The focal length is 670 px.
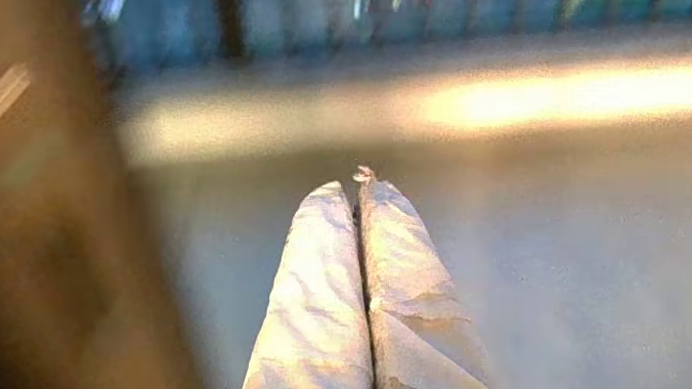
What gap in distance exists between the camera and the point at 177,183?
6.662ft

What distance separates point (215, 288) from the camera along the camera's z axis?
1.70 metres

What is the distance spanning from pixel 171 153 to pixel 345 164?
522 mm

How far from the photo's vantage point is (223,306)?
1.65 m

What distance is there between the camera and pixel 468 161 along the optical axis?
2.07 m

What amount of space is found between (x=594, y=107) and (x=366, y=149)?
2.216 feet

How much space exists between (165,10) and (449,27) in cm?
81.6

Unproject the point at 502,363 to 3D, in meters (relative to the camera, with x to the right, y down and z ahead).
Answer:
(0.347, 0.382, 1.502)

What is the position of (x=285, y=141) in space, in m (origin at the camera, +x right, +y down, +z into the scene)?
(-0.186, -0.153, 1.996)

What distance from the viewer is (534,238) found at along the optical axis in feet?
5.94

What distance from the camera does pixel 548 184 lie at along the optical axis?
1.97 meters

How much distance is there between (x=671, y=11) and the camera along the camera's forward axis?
6.701 ft

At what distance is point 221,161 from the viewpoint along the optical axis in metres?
2.02

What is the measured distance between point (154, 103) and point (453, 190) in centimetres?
89.9

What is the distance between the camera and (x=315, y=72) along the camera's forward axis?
1.98m

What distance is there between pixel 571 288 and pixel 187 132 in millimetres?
1128

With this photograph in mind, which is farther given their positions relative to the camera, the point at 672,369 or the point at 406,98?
the point at 406,98

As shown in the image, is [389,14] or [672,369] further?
[389,14]

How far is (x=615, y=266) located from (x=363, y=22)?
954 mm

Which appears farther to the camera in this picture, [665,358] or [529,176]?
[529,176]

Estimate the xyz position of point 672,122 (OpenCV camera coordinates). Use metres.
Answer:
(1.007, -0.219, 2.171)
